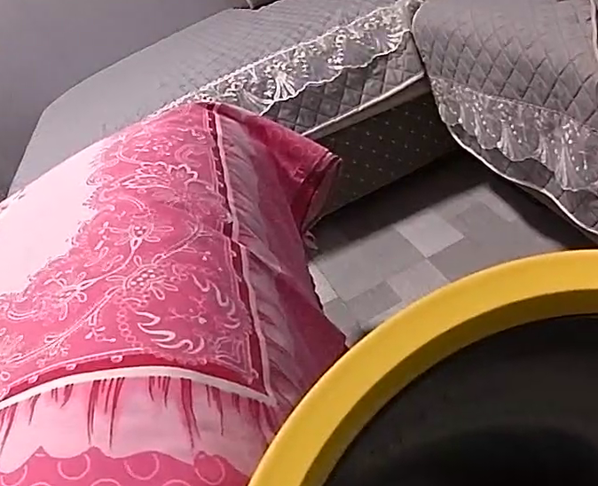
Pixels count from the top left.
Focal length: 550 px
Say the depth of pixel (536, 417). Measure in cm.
The depth is 24 cm.
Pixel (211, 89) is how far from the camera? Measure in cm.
Around 104 cm.
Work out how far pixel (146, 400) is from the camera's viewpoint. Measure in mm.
Roughly 233 mm.
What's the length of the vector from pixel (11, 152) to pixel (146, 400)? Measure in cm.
192 cm
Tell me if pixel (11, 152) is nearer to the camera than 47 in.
no
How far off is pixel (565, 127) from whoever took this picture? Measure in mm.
It's roughly 718 mm from the lens.
